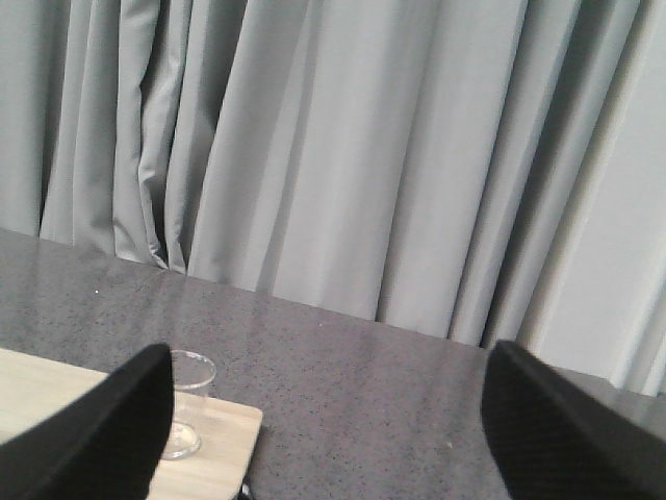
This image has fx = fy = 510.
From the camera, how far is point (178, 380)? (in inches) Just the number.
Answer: 14.4
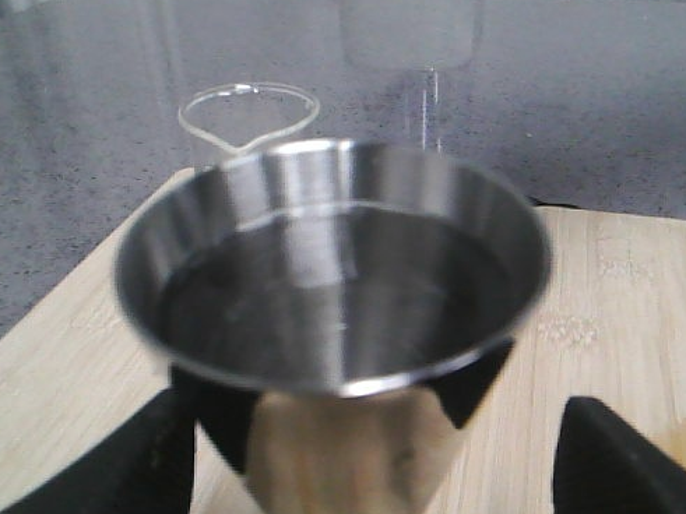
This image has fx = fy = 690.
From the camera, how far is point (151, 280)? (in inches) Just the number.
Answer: 3.3
